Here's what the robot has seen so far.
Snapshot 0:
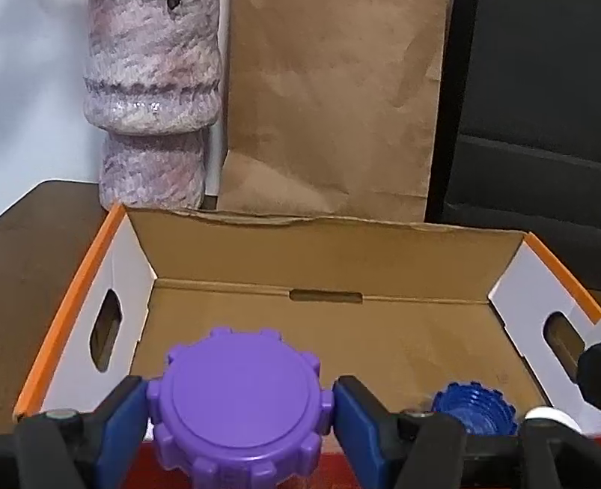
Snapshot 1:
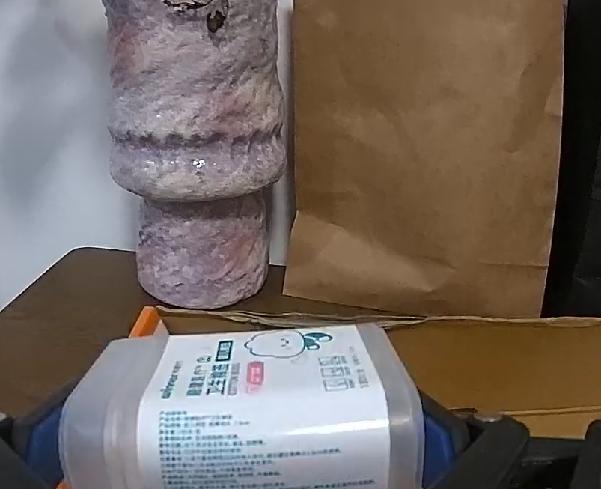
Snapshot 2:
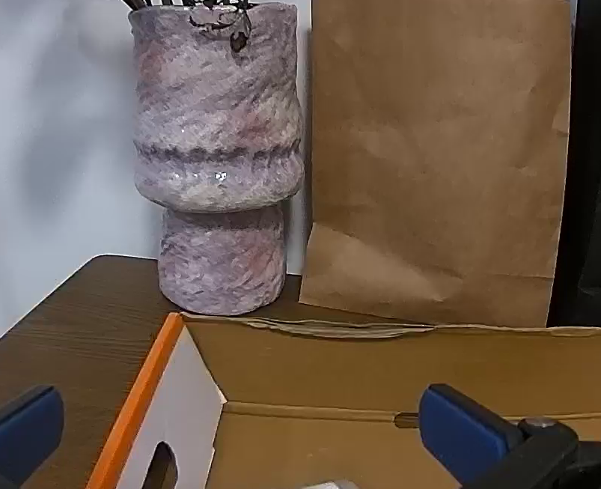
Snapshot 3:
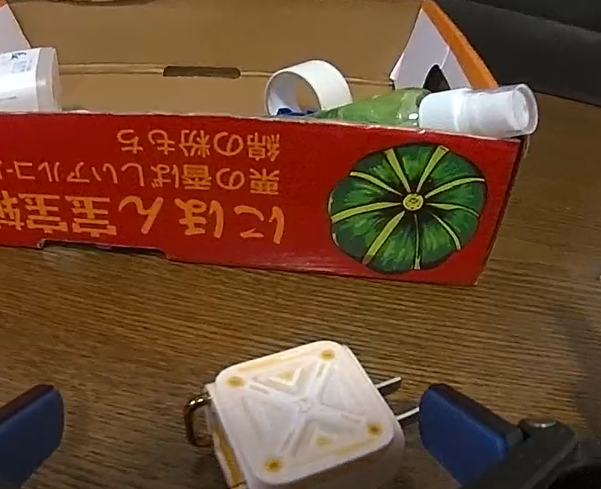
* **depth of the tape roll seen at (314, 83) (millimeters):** 294
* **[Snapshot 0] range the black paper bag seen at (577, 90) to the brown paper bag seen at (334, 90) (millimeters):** 228
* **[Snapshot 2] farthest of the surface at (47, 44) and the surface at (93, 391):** surface at (47, 44)
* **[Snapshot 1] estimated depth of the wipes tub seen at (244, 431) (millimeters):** 95
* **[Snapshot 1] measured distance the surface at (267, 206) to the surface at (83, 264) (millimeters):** 180
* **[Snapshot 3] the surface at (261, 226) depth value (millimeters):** 217
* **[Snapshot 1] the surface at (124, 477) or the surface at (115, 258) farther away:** surface at (115, 258)
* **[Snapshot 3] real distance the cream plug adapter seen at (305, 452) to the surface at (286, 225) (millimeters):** 103
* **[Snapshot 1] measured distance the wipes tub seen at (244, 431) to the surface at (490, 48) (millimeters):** 350
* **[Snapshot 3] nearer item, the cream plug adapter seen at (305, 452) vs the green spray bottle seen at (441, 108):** cream plug adapter
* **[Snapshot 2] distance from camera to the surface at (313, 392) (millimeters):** 332
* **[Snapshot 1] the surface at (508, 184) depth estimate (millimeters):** 386
